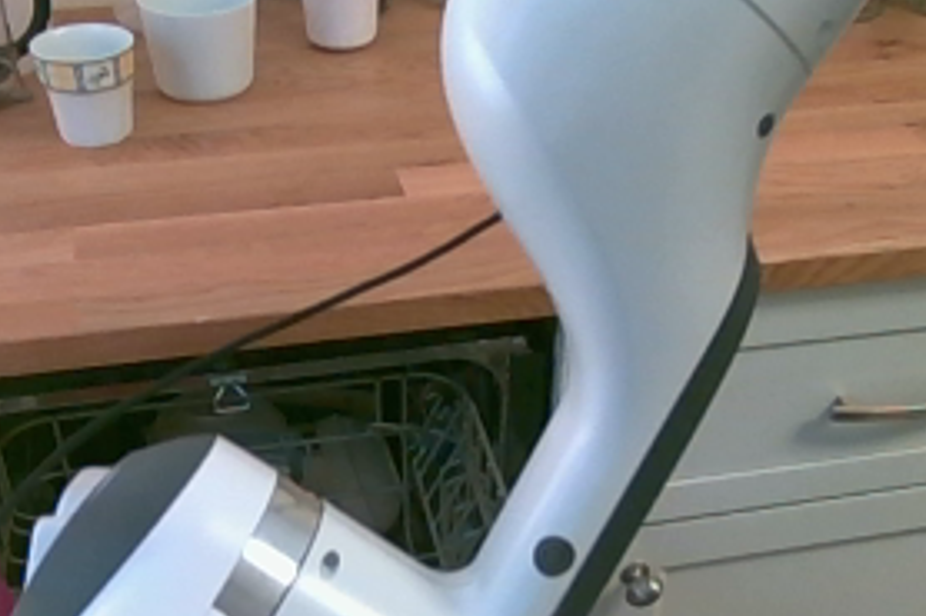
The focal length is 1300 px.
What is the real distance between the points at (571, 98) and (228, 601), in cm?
19.1
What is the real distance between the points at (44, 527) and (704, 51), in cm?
32.5
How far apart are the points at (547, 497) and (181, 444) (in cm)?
12.7
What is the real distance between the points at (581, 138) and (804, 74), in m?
0.067
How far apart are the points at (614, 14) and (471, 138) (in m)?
0.058
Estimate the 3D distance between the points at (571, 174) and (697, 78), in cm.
4.2
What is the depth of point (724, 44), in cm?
34.9
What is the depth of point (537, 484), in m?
0.447
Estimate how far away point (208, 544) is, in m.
0.425
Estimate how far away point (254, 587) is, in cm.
42.8
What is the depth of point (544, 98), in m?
0.360
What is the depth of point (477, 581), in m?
0.466
